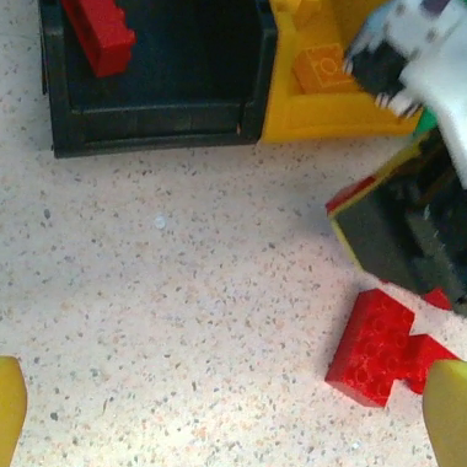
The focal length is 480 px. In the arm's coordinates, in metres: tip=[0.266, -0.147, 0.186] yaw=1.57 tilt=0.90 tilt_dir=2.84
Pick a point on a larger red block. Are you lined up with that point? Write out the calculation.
Larger red block: pixel (97, 20)
Where the gripper would land, going straight down: (106, 391)
Error right in the picture ≈ -0.029 m
Error up in the picture ≈ 0.199 m
Picture right, in the arm's axes = (cos(yaw), sin(yaw)) = (cos(1.57), sin(1.57)) = (0.001, 1.000)
Picture up, in the arm's axes = (-sin(yaw), cos(yaw)) = (-1.000, 0.001)
Move = error right · picture right + error up · picture up = -0.029 · (0.001, 1.000) + 0.199 · (-1.000, 0.001) = (-0.199, -0.029) m
New position = tip + move = (0.266, -0.147) + (-0.199, -0.029) = (0.067, -0.176) m
Distance to move = √((-0.199)² + (-0.029)²) = 0.201 m
Lined up (within 0.02 m)? 0.201 ≥ 0.02, so no
